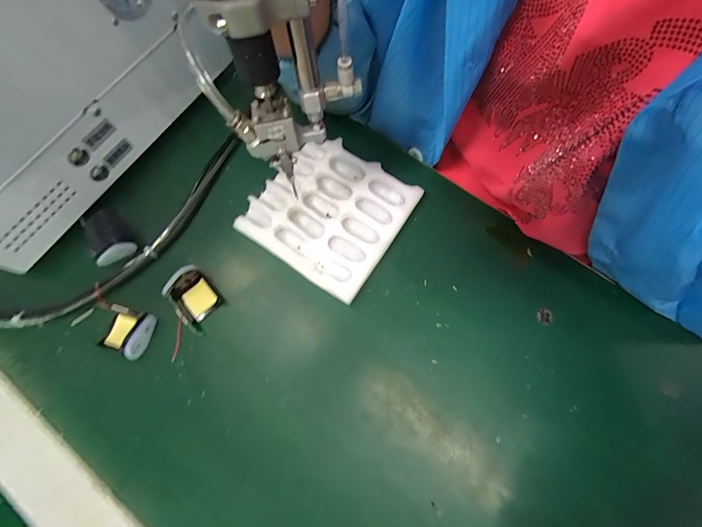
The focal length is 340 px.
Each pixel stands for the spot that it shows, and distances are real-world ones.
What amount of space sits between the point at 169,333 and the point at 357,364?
0.170 metres

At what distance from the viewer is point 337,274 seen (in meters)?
0.308

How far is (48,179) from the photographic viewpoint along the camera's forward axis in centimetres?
27.9

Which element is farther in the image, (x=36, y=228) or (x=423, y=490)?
(x=36, y=228)

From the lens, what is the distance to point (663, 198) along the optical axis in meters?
0.172

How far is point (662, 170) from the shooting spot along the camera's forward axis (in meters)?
0.164

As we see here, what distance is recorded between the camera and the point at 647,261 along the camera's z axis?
0.221 meters

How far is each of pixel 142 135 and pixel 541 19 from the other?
343 mm

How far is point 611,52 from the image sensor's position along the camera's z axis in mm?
189

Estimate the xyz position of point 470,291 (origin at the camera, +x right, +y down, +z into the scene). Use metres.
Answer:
(0.109, 0.025, 0.307)

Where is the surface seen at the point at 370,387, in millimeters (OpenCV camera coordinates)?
(17, 106, 288)

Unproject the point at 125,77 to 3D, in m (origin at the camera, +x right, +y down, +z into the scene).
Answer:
(-0.192, -0.158, 0.287)

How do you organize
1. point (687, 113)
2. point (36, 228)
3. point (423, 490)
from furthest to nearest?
1. point (36, 228)
2. point (423, 490)
3. point (687, 113)

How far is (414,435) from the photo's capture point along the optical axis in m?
0.273

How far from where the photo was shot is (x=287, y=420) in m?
0.285

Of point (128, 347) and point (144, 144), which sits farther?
point (144, 144)

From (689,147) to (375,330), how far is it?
0.748ft

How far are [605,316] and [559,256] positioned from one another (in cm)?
6.4

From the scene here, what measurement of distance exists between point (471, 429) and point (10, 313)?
0.407 m

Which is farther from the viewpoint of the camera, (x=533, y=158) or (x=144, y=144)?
(x=144, y=144)

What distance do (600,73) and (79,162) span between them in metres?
0.396

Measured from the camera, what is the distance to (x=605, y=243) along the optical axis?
0.819 feet

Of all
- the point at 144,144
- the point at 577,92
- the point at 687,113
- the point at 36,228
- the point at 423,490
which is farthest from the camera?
the point at 144,144
